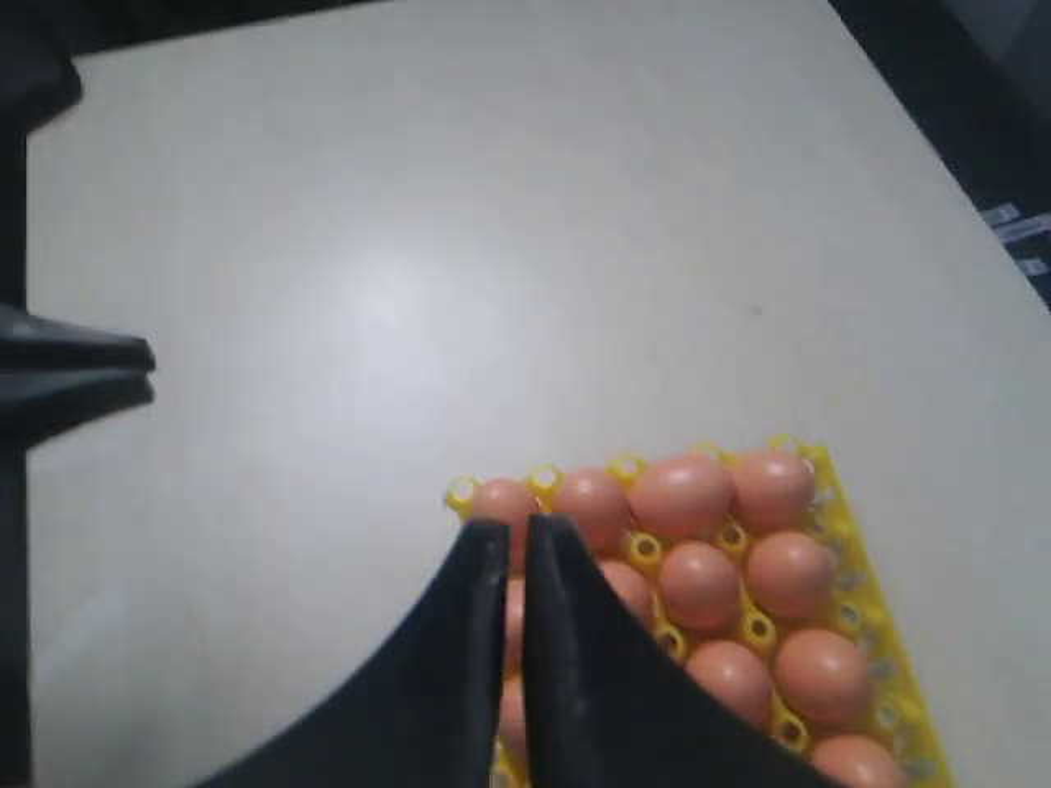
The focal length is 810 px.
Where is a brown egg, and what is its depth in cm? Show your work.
Location: (818, 668)
Endpoints: (792, 708), (855, 645)
Apparent size = √((855 − 792)² + (708 − 645)²) = 89 px
Real size ≈ 4.3 cm
Depth = focal length × real size / apparent size = 810 × 4.3 / 89 = 39.1 cm
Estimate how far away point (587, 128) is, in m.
0.68
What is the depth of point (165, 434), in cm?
54.4
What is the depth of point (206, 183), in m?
0.66
